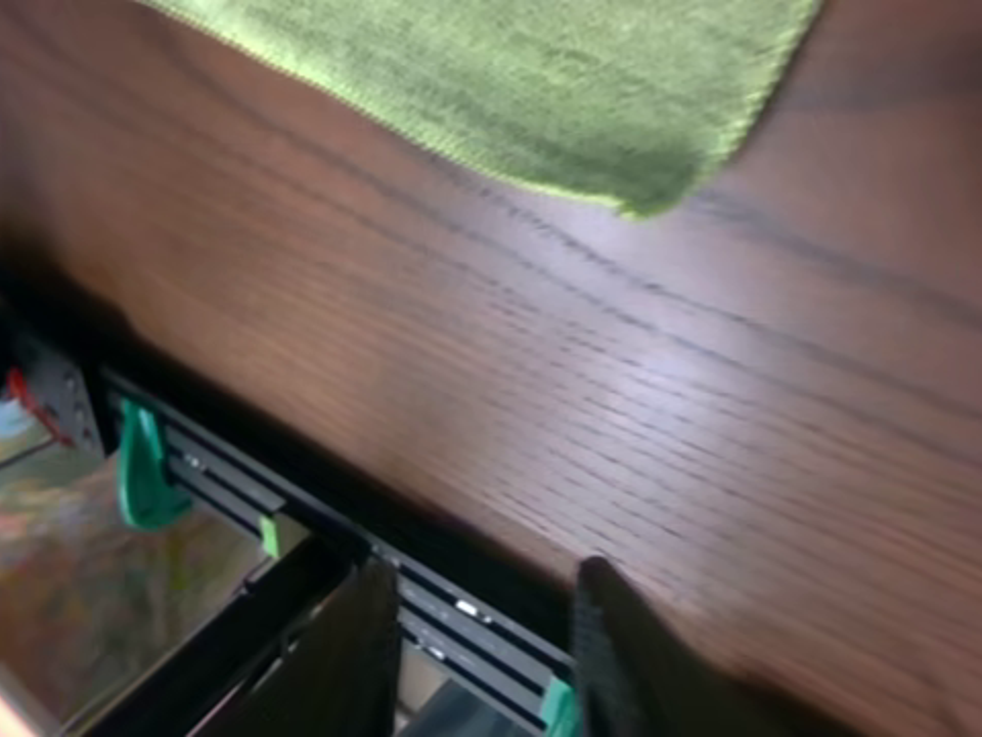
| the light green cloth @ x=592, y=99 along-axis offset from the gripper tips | 3.7 inches. |
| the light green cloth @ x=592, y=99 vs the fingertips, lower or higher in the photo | Higher. |
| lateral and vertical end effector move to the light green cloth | Right by 1.0 inches, up by 2.5 inches. |
